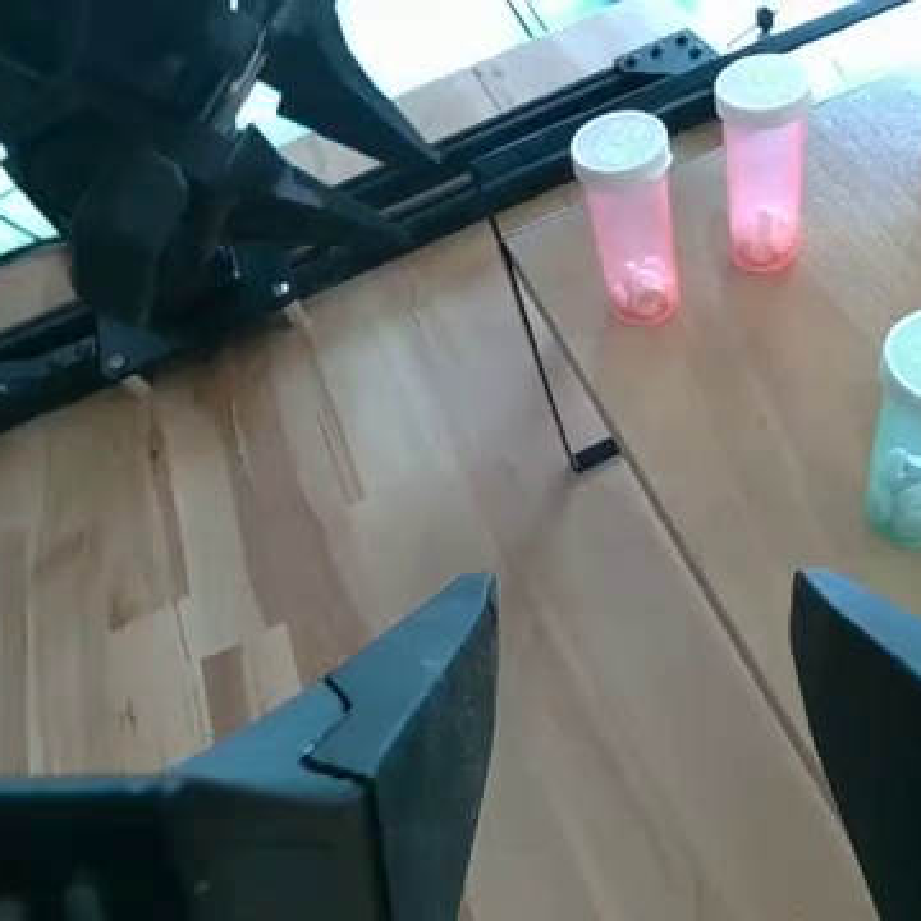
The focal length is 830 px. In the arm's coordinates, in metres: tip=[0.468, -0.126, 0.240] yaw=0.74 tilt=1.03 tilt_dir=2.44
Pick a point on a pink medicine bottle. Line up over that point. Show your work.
Pink medicine bottle: pixel (763, 90)
Where the gripper would land: (743, 916)
Offset right in the image ≈ 0.034 m
Offset up in the image ≈ 0.166 m
Image right, in the arm's axes = (cos(yaw), sin(yaw)) = (cos(0.74), sin(0.74)) = (0.738, 0.674)
Image up, in the arm's axes = (-sin(yaw), cos(yaw)) = (-0.674, 0.738)
Move = offset right × image right + offset up × image up = 0.034 × (0.738, 0.674) + 0.166 × (-0.674, 0.738) = (-0.087, 0.145) m
Target = tip + move = (0.468, -0.126) + (-0.087, 0.145) = (0.381, 0.019) m
Distance to move = √((-0.087)² + 0.145²) = 0.169 m
Already lined up (within 0.02 m)? 0.169 ≥ 0.02, so no
